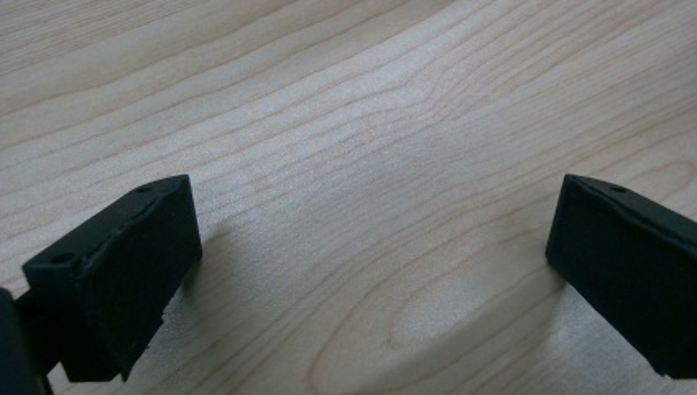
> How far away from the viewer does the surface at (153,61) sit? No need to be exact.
Depth: 12 centimeters.
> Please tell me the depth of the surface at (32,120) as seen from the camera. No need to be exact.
Roughly 11 centimeters from the viewpoint.
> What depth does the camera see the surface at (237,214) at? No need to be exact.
I'd estimate 10 centimeters.
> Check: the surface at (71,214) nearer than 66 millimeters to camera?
No.
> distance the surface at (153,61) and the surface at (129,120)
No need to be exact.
Looks like 2 centimeters.
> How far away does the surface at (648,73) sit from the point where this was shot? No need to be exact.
It's roughly 12 centimeters from the lens.
